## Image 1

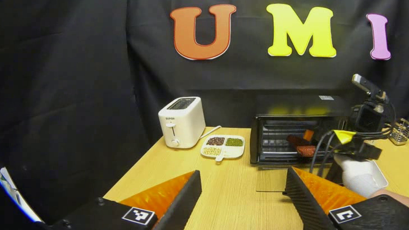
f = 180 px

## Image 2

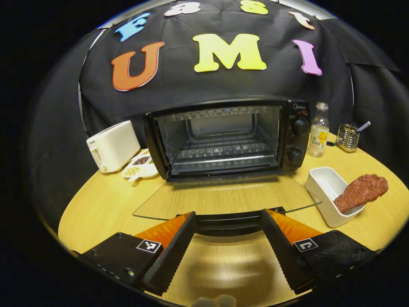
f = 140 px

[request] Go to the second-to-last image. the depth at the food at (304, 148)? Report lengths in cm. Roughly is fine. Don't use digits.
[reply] forty-five centimetres
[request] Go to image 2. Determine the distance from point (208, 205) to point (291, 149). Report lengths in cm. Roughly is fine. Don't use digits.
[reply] twenty-one centimetres
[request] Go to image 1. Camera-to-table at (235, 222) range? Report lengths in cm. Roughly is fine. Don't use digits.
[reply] thirty-two centimetres
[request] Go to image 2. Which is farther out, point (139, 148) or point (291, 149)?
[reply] point (139, 148)
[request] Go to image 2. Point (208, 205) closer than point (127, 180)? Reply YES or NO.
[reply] YES
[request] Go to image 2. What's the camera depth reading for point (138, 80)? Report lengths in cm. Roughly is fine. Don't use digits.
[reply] fifty centimetres
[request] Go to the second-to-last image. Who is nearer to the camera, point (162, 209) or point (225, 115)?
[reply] point (162, 209)
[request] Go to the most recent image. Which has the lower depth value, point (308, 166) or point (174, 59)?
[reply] point (308, 166)
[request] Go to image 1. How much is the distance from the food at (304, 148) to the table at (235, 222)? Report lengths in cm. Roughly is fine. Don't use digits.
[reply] thirty centimetres
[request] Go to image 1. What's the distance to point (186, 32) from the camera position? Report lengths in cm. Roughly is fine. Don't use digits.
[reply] seventy-two centimetres
